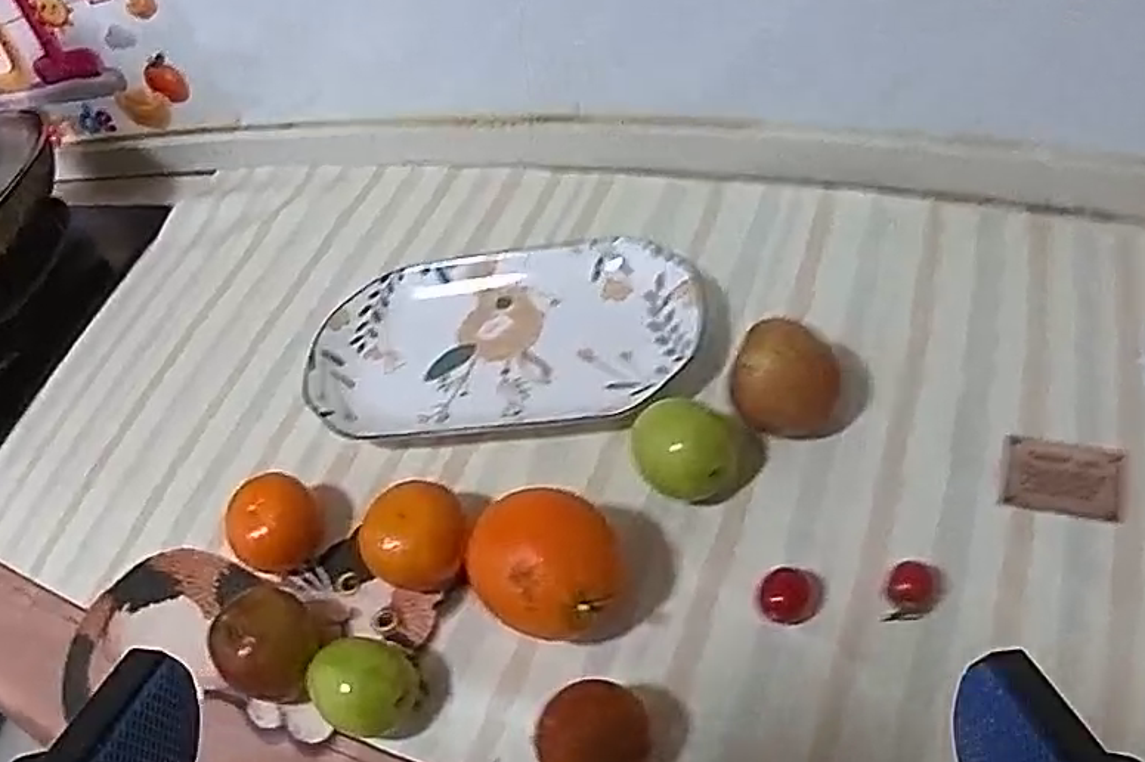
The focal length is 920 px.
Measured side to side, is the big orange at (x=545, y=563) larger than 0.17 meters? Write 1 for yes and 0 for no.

0

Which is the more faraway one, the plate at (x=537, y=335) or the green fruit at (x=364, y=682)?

The plate

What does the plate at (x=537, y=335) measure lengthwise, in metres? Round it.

0.28 meters

